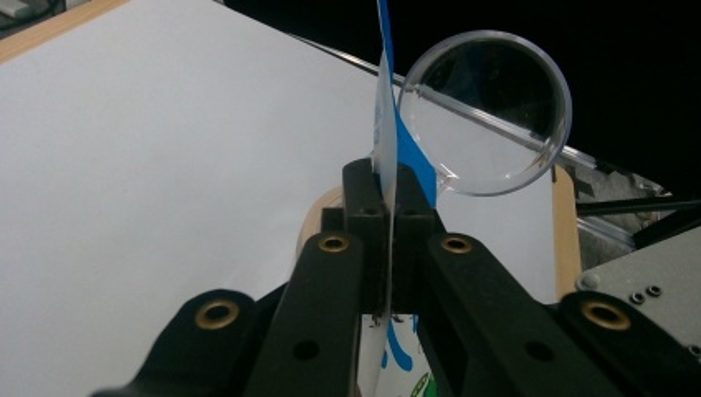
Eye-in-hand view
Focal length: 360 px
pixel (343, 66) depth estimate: 418 millimeters.
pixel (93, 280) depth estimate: 219 millimeters.
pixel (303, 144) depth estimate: 331 millimeters.
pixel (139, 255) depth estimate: 235 millimeters.
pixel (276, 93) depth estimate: 361 millimeters.
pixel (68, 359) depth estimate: 194 millimeters.
